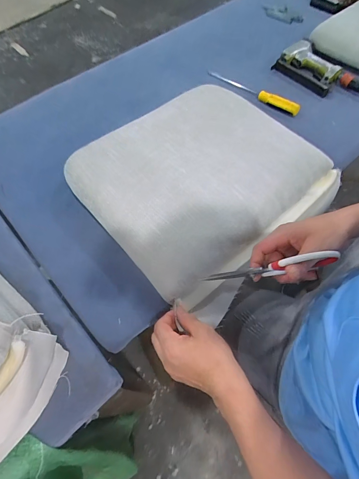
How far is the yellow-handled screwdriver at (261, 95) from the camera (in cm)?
76.3
